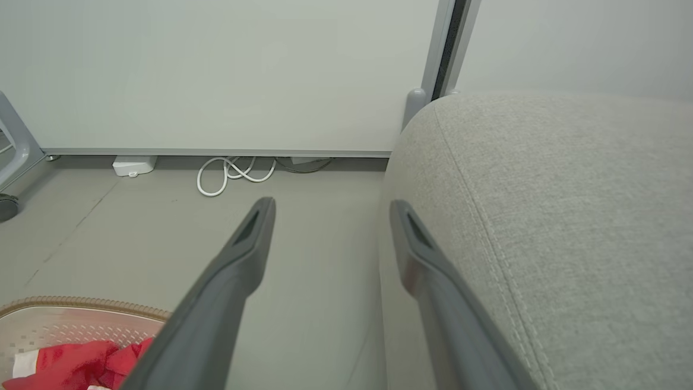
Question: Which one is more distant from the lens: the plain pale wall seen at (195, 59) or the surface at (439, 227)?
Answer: plain pale wall seen at (195, 59)

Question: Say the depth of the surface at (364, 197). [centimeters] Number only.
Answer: 71.4

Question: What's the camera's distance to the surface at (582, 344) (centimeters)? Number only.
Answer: 13.3

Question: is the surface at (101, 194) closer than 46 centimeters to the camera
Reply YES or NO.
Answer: NO

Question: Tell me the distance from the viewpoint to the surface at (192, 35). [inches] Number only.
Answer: 20.8

